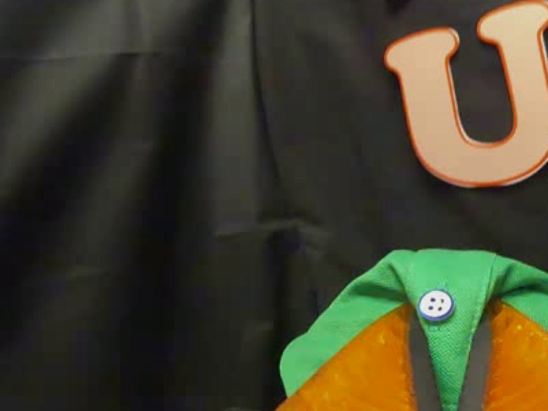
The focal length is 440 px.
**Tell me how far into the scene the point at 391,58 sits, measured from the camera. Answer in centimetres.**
around 72.9 cm

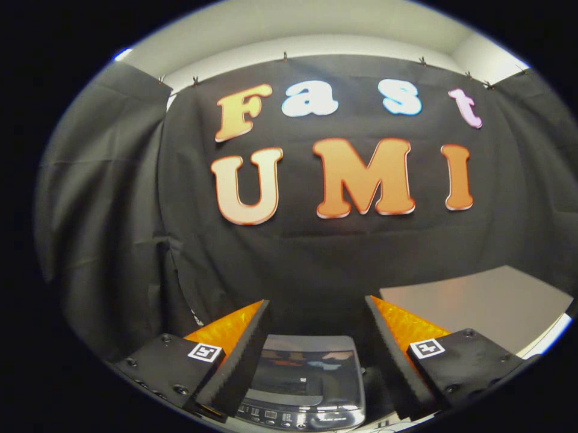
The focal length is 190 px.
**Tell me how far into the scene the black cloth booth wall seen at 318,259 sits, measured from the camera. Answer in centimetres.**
around 71.9 cm

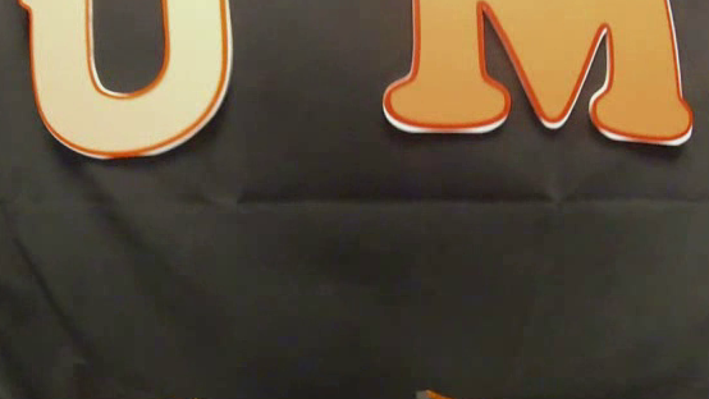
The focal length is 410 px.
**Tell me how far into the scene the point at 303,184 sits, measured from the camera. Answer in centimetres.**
around 41.8 cm

